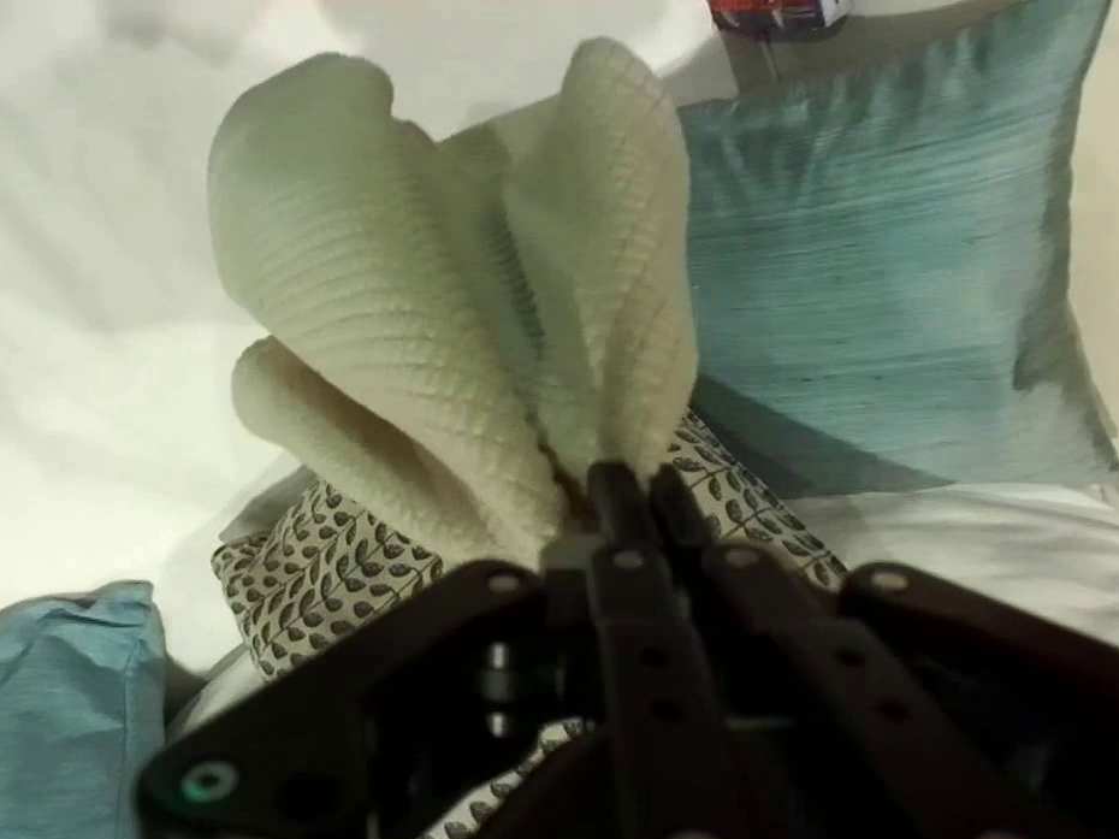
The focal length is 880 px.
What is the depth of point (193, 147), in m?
0.654
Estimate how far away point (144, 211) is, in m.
0.676
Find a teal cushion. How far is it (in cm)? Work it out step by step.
Pixel: (897, 380)
Edge pixels: (895, 58), (913, 488)
Size in the image = √((913 - 895)² + (488 - 58)²) = 430 px
Physical size ≈ 29.2 cm
Depth = focal length × physical size / size in the image = 880 × 29.2 / 430 = 59.8 cm
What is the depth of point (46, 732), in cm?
80.7
